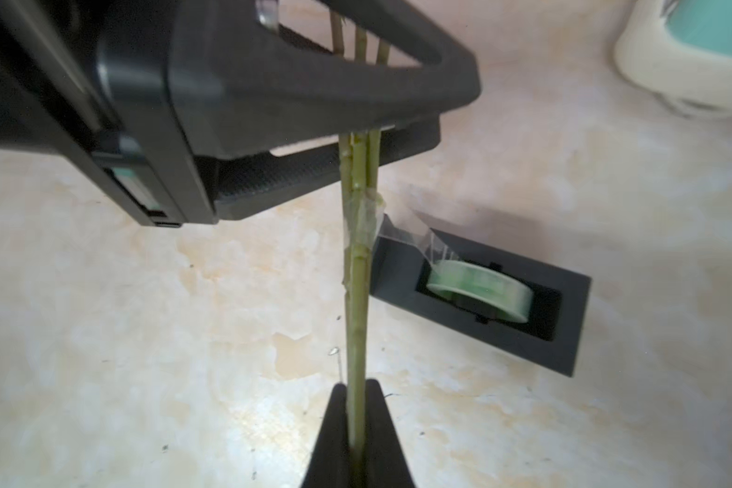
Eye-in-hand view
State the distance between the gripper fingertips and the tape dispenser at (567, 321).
It's 10.5 cm.

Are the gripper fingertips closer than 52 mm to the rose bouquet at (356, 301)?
Yes.

